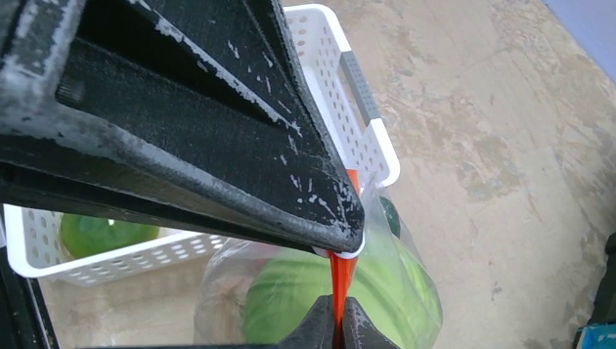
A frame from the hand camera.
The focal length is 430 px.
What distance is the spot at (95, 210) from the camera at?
The camera is separated from the spot at (95, 210) by 9.9 centimeters.
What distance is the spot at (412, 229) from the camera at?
The camera is separated from the spot at (412, 229) by 42.8 centimeters.
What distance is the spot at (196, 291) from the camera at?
The camera is separated from the spot at (196, 291) by 38.2 centimeters.
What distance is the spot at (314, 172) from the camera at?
The camera is separated from the spot at (314, 172) by 9.9 centimeters.
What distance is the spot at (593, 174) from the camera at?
The camera is separated from the spot at (593, 174) by 48.0 centimeters.
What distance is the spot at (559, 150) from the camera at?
The camera is separated from the spot at (559, 150) by 49.1 centimeters.
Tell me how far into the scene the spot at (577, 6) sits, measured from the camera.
The distance between the lens and the spot at (577, 6) is 58.8 centimeters.
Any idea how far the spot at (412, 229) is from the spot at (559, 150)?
Straight-line distance, the spot at (412, 229) to the spot at (559, 150): 22.6 centimeters.
